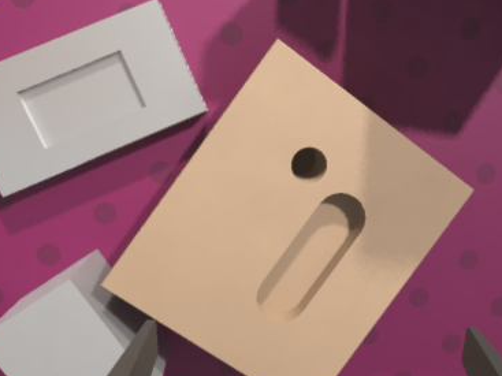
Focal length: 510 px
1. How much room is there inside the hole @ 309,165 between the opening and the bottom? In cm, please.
3.1 centimetres.
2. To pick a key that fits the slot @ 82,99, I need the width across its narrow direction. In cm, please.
3.1 centimetres.
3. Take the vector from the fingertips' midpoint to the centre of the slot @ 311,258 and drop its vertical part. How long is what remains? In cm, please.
1.7 centimetres.
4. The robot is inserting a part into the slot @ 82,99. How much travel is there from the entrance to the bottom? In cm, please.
0.4 centimetres.
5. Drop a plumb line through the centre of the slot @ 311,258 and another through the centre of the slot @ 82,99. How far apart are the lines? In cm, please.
13.6 centimetres.
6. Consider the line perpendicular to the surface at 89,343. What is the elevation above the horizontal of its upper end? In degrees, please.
90°.
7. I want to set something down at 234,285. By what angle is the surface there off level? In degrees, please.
0°.
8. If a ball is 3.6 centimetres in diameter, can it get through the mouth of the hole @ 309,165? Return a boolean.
False
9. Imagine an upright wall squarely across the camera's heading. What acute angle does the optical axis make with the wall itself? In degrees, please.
10°.
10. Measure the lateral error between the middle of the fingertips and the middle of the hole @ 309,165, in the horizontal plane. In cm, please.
4.3 centimetres.
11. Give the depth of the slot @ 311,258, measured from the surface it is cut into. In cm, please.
1.2 centimetres.
